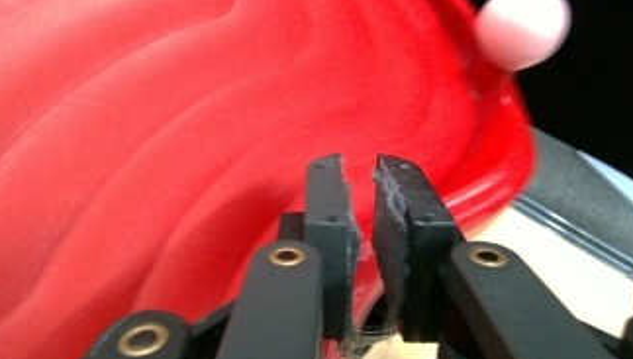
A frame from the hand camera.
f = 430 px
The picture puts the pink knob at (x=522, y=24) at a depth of 160 millimeters.
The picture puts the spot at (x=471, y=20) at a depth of 184 millimeters.
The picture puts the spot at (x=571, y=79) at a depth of 836 millimeters.
